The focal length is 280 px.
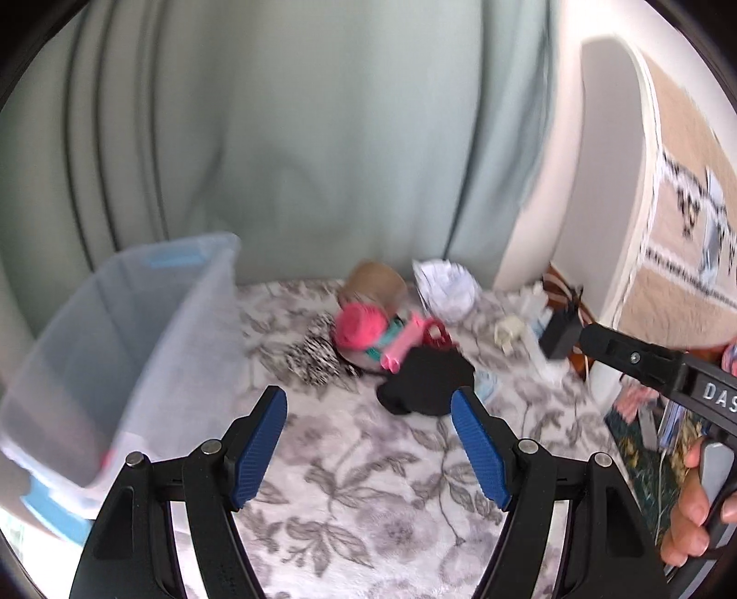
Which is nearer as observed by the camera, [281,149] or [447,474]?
[447,474]

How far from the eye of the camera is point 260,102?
28.9cm

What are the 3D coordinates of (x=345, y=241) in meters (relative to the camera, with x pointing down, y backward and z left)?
(-0.120, -0.450, 0.032)

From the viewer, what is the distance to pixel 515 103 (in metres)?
0.26

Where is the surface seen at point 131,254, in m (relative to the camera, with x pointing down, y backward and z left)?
(-0.079, -0.271, 0.304)

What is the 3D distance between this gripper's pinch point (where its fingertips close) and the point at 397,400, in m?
0.17

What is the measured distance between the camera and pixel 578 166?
324mm

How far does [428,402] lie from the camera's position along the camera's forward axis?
27.8 cm

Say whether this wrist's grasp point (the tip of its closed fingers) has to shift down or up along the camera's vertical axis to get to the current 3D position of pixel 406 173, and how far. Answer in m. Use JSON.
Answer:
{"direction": "up", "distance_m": 0.234}

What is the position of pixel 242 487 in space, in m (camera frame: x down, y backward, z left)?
(0.048, -0.062, 0.034)

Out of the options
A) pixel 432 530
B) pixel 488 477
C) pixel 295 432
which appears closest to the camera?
pixel 488 477

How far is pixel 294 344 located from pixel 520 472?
1.152ft

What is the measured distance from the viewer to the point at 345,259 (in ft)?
1.54

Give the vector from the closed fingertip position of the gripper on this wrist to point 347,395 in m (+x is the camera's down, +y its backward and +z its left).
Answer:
(0.058, -0.191, 0.020)

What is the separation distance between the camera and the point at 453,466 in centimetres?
25.0

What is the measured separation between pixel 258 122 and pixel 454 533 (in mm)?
535

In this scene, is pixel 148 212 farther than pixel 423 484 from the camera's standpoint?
Yes

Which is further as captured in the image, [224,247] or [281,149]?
[281,149]

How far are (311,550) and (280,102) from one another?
50.8 centimetres

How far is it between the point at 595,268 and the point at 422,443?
353 millimetres

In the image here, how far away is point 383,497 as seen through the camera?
0.742ft

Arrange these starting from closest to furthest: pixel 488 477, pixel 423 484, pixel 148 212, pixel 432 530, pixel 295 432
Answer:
1. pixel 488 477
2. pixel 432 530
3. pixel 423 484
4. pixel 295 432
5. pixel 148 212

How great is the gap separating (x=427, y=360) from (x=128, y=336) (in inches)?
15.12

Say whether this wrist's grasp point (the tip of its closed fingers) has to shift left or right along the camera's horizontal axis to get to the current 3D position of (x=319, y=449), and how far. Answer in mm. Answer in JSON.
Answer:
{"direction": "left", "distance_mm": 46}

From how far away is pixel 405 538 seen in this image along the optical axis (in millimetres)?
192

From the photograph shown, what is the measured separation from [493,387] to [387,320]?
0.17 metres

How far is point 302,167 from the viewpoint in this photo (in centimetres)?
36.2
